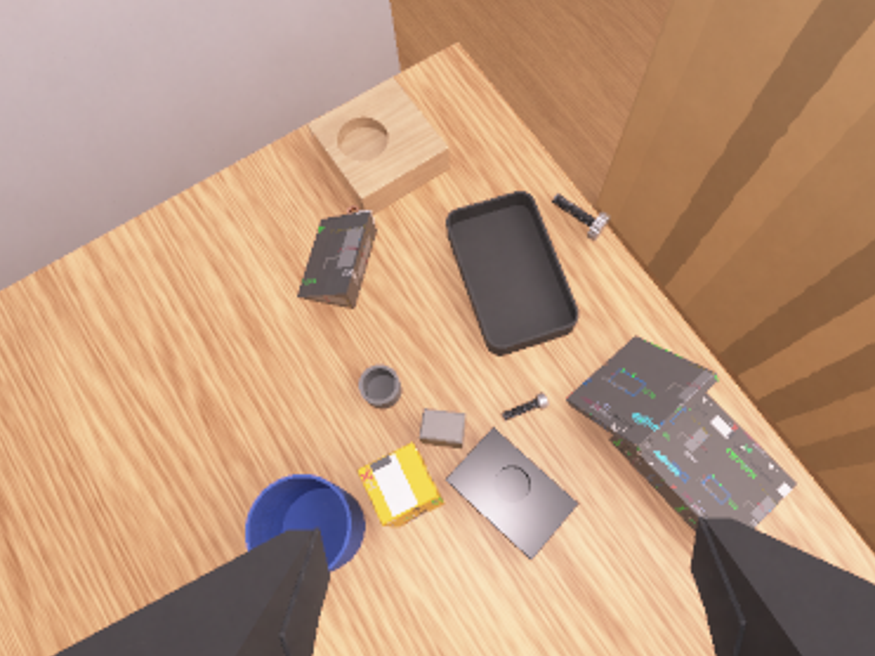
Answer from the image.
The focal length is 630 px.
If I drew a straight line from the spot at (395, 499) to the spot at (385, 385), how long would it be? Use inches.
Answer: 5.0
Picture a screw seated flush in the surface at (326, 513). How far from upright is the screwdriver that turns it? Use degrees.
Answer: 0
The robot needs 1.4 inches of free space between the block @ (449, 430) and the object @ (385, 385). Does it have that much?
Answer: Nope
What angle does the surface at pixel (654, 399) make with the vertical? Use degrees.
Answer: 47
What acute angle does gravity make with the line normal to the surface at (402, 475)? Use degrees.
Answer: 0
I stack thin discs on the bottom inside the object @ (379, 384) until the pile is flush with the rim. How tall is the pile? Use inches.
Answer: 0.7
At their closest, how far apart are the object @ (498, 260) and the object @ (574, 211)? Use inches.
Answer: 0.6
